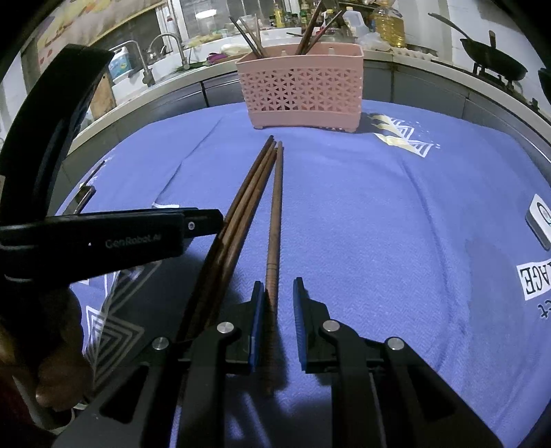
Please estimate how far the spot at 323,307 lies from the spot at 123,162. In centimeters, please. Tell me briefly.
Straight line: 43.9 centimetres.

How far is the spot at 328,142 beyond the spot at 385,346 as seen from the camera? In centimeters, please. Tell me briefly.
Roughly 16.2 centimetres.

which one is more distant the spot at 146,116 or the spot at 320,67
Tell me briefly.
The spot at 146,116 is deeper.

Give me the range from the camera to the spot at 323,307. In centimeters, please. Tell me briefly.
It's about 9.9 centimetres away.

